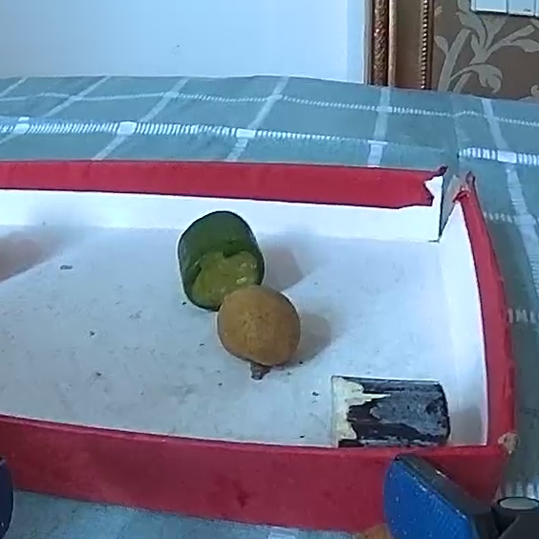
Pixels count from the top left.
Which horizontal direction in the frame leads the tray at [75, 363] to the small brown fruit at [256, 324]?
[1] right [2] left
1
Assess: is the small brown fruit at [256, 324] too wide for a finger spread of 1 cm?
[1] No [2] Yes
2
